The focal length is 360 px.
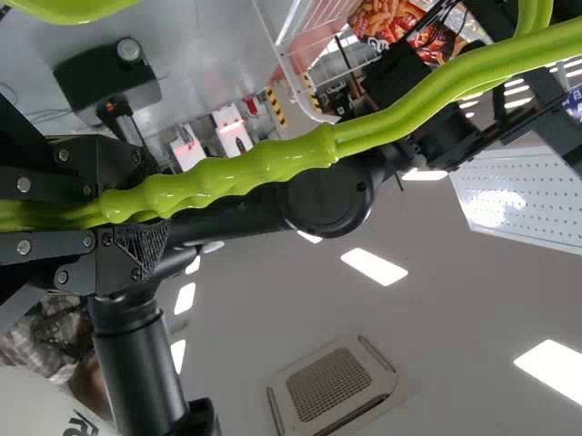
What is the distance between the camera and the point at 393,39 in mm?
621

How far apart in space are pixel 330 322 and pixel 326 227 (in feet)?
9.454

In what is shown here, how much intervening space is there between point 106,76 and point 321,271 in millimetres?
2703

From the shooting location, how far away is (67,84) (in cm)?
222.4

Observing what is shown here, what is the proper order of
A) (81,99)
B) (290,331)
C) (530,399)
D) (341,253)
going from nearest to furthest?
(530,399), (81,99), (290,331), (341,253)

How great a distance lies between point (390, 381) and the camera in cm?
213.4

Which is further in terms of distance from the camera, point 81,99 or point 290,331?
point 290,331

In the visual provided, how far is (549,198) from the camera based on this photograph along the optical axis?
567 mm

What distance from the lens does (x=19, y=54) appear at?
6.543 feet

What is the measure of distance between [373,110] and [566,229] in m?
0.503

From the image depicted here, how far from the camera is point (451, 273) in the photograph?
288.8 cm

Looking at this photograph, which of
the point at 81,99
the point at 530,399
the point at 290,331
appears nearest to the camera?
the point at 530,399

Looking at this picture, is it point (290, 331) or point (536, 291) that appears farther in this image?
point (290, 331)

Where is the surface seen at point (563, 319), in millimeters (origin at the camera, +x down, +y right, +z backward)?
(610, 1586, -2054)

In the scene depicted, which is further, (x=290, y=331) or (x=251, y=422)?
(x=290, y=331)

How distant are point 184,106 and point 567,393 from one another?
178.38 inches

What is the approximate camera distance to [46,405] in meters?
0.274

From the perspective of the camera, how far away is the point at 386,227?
4.170 meters

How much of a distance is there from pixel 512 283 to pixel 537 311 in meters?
0.326

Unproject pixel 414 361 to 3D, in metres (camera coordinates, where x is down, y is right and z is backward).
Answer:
(0.930, 0.779, -2.233)

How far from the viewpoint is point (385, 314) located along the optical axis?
9.134 ft

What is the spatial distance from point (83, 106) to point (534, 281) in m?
3.197

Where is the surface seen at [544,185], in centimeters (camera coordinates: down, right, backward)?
(-4.6, 40.4, -56.3)
